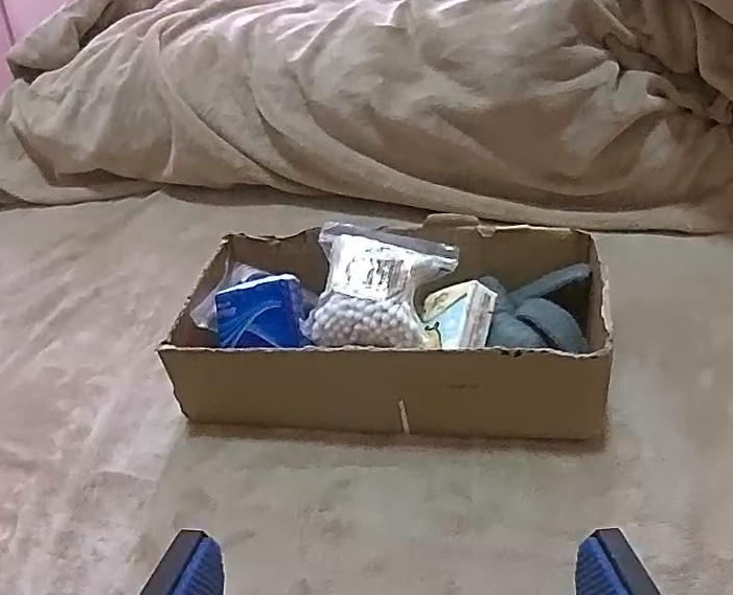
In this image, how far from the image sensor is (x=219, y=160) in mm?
633

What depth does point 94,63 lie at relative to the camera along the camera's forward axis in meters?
0.698

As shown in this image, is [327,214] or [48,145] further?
[48,145]

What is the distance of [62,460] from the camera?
392 mm

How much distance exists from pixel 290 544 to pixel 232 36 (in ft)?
1.702

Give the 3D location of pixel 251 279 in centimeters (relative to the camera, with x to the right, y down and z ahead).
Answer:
(-7.6, -1.2, 42.2)

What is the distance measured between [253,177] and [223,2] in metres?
0.259

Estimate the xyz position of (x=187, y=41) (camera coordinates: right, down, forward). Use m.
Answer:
(-0.198, -0.286, 0.655)

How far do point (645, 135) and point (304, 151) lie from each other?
0.304m

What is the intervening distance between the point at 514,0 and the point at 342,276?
1.005 ft

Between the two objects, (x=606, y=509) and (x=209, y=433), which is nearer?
(x=606, y=509)

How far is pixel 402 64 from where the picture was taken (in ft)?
1.781

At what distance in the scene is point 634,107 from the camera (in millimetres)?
482

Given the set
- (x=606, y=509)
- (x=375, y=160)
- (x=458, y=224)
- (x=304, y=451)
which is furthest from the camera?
(x=375, y=160)

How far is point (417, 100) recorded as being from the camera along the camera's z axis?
1.748 feet

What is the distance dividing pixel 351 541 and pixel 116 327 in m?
0.293

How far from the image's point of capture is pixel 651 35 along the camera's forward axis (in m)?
0.488

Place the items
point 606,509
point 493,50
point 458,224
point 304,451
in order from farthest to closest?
point 493,50 → point 458,224 → point 304,451 → point 606,509

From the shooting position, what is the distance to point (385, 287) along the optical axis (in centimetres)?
36.5

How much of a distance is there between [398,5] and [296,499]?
0.458 metres

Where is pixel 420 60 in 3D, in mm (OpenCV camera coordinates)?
(45, -209, 537)

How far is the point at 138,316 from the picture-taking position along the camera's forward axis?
20.26 inches

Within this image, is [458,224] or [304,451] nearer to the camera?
[304,451]
